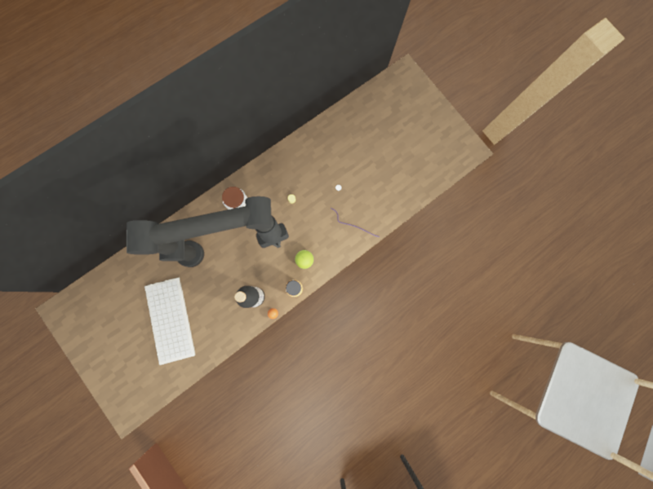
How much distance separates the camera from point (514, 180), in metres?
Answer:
2.34
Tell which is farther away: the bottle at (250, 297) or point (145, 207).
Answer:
point (145, 207)
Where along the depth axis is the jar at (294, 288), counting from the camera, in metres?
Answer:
1.24
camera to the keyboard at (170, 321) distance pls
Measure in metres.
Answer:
1.29
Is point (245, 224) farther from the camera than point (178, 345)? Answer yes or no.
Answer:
no
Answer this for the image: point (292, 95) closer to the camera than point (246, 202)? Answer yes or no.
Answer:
no
